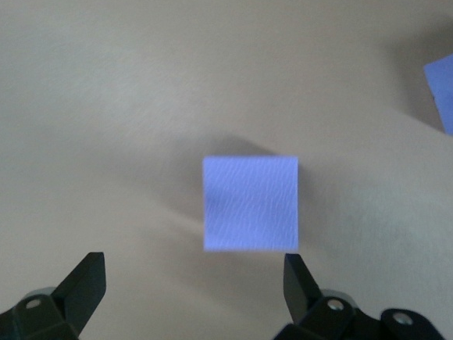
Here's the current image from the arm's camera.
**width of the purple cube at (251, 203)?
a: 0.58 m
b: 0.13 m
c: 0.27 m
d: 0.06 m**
d

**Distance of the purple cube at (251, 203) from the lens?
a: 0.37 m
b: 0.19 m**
b

